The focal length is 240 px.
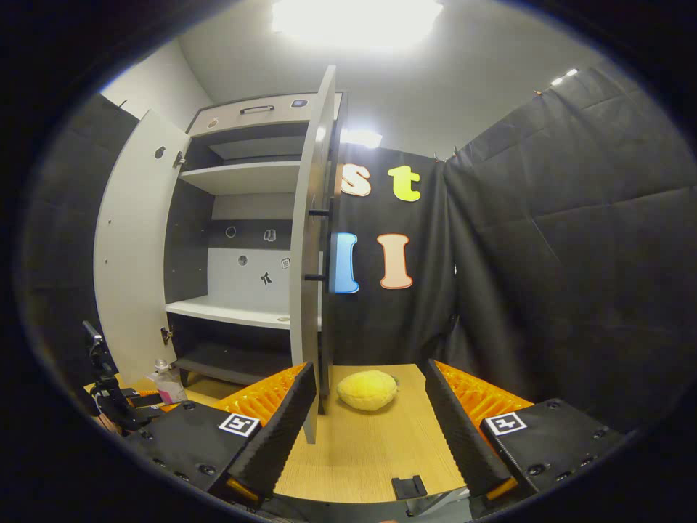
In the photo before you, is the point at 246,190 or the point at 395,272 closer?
the point at 246,190

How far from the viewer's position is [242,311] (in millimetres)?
606

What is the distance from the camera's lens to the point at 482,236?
928 mm

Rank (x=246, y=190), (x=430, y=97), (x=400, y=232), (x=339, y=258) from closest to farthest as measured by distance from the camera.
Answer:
1. (x=246, y=190)
2. (x=339, y=258)
3. (x=400, y=232)
4. (x=430, y=97)

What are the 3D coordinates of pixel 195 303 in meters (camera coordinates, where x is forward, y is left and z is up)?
(0.651, 0.521, -0.157)

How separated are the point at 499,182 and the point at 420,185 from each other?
527 mm

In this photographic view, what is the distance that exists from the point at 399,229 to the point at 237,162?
0.87m

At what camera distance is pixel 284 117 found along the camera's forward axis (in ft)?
1.81

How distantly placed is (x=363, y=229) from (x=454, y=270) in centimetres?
53.6

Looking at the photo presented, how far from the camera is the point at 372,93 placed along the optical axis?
1.45 meters

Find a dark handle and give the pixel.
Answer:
(326, 247)

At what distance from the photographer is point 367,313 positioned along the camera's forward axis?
43.51 inches

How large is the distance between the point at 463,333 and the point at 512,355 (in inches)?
13.64

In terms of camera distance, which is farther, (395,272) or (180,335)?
(395,272)

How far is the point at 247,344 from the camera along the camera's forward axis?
0.77 meters

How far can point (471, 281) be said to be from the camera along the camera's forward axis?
966 millimetres

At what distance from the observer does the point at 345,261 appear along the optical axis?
1022 millimetres

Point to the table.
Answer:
(369, 450)

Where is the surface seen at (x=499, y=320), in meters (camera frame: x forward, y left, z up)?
(0.768, -0.610, -0.273)
